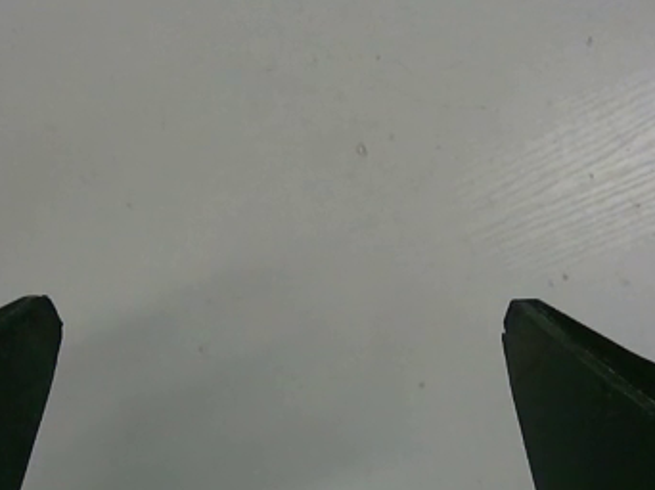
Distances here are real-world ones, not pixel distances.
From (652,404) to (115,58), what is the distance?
39.5 centimetres

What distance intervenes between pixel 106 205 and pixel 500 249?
0.22 metres

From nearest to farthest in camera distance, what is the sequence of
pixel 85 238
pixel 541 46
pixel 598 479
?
pixel 598 479 → pixel 541 46 → pixel 85 238

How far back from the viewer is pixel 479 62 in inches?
15.82

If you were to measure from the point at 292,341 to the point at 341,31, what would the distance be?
0.568 feet

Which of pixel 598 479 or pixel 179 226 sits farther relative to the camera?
pixel 179 226

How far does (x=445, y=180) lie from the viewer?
404 millimetres

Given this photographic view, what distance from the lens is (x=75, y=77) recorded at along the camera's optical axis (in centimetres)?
43.1

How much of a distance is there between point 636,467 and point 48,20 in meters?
0.43

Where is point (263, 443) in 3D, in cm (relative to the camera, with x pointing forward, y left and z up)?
(41.5, 3.6, -10.9)

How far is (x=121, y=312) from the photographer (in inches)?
16.78

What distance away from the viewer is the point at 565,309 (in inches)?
15.56

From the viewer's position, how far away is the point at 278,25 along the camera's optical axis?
1.366ft

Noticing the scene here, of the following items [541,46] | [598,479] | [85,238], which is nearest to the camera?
[598,479]

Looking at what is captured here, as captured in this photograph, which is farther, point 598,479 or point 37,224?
point 37,224

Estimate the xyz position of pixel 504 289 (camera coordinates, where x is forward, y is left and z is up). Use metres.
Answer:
(0.399, -0.093, -0.024)

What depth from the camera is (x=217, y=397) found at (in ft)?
1.37

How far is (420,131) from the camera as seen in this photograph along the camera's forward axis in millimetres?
405

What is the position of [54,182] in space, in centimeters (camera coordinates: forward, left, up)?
(43.2, 16.0, 3.6)

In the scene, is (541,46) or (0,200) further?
(0,200)

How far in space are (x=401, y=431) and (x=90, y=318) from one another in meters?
0.19

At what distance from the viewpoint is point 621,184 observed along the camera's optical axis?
1.285ft

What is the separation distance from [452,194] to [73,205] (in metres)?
0.22
